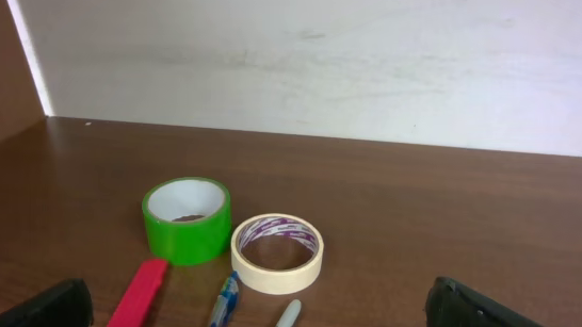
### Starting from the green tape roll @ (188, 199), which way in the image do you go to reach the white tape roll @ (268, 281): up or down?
down

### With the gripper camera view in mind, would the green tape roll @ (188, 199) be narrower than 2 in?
no

